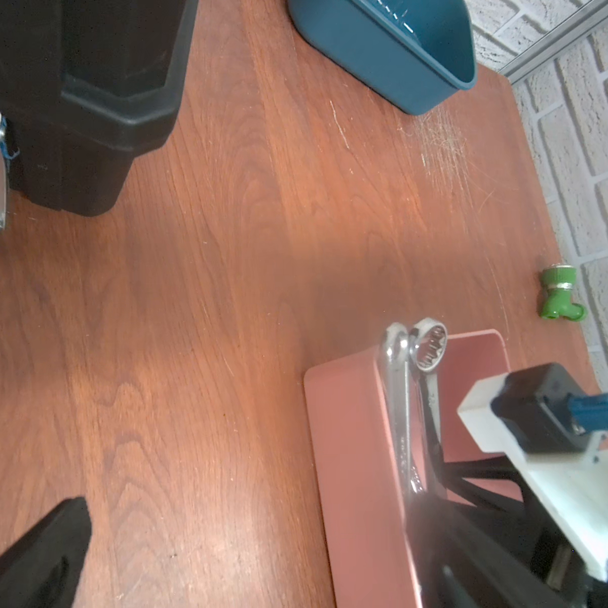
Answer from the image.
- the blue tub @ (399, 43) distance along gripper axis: 356 mm
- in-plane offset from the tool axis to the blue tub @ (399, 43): 147 mm to the right, then 156 mm up
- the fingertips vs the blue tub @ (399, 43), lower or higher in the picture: lower
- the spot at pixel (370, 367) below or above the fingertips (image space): above
